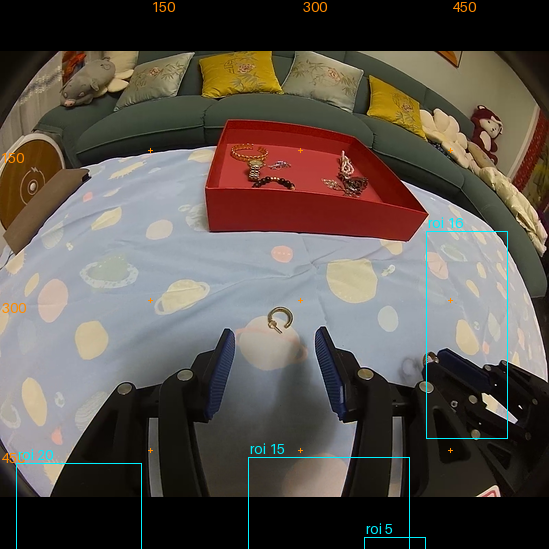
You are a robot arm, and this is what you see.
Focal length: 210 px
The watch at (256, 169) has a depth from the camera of 24.6 centimeters.
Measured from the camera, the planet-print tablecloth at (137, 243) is 17.6 centimeters away.
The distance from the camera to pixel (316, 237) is 20.9 centimeters.
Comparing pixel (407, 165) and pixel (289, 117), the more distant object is pixel (407, 165).
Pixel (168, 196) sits 21.8 centimeters from the camera.
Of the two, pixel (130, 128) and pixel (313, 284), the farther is pixel (130, 128).
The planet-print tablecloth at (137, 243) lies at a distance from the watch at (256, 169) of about 16.8 centimeters.
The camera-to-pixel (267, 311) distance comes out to 15.8 centimeters.
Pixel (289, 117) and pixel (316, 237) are 73.6 centimeters apart.
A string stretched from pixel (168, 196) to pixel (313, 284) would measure 19.5 centimeters.
